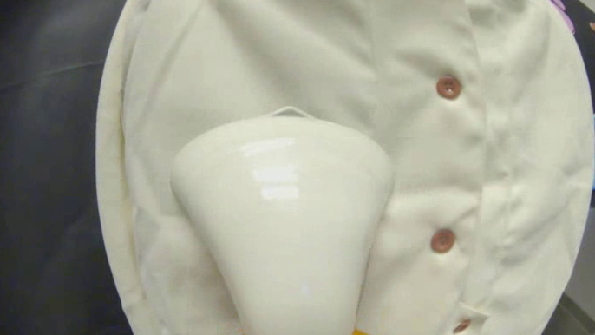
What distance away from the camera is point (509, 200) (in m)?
0.138

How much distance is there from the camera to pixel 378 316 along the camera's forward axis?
0.468 ft

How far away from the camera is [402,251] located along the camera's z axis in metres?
0.137

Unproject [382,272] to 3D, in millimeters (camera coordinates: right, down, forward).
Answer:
(48, 67, 141)

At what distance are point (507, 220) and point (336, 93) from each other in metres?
0.138

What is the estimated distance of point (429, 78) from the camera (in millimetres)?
131

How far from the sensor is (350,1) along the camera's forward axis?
0.128 meters

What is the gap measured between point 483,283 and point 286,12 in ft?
0.732

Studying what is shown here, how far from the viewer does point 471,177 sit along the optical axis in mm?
134

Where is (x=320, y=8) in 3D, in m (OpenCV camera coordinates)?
(0.011, -0.100, 0.128)

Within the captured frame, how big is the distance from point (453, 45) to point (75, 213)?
1.307ft

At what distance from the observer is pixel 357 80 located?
5.19 inches

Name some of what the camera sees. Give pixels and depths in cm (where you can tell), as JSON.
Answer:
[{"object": "black cloth wall", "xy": [4, 192]}, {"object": "shirt", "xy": [351, 103], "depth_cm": 13.3}, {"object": "garment steamer", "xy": [287, 235]}]

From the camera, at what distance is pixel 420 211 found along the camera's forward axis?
0.446ft

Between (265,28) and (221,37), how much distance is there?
0.093ft
